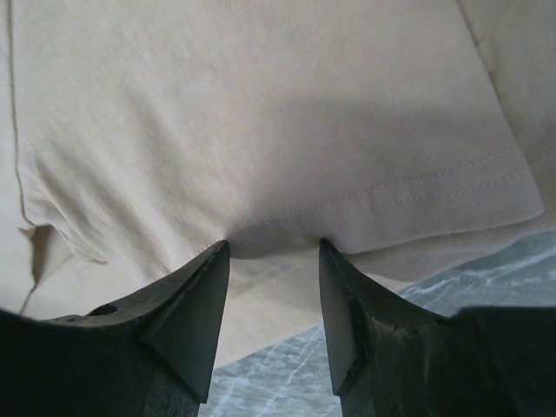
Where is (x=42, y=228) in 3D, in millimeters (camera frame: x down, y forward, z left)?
(12, 190, 136)

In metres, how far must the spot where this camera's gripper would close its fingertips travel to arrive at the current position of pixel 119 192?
0.079

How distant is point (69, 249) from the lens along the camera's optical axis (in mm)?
199

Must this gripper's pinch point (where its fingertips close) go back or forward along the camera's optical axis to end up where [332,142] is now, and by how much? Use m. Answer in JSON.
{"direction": "back", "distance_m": 0.024}

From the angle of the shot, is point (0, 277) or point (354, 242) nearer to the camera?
point (354, 242)

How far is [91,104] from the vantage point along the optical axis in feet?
0.469

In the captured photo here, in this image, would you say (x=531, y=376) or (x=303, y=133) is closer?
(x=531, y=376)

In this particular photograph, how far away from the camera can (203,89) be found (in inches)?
5.03

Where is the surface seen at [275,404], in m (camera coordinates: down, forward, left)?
(0.137, 0.235, 0.006)

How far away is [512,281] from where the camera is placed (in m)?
0.139

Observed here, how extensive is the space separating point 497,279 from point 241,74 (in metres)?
0.130

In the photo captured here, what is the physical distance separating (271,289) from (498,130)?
0.120 metres

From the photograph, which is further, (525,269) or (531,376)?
(525,269)

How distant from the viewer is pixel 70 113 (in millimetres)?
147

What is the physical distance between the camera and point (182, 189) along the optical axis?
15.2 cm

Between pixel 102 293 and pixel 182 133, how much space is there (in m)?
0.134

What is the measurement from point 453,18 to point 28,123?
0.174 metres

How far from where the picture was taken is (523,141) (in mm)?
111

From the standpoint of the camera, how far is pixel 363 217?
0.133m

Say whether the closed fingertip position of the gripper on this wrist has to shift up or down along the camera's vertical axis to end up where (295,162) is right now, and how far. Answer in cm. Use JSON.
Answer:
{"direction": "up", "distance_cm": 3.6}

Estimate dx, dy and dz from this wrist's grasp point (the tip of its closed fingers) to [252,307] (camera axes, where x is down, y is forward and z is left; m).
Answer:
(0.036, 0.035, 0.012)

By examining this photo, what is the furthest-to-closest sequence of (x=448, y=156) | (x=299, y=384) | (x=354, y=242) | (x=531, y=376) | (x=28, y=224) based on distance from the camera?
(x=299, y=384) → (x=28, y=224) → (x=354, y=242) → (x=448, y=156) → (x=531, y=376)

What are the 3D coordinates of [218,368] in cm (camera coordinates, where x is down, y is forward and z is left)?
(10.9, 22.9, 4.5)

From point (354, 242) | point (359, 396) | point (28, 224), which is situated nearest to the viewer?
point (359, 396)

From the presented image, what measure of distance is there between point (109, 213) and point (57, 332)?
0.139 meters

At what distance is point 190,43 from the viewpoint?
119 mm

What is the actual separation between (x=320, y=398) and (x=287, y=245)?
127 mm
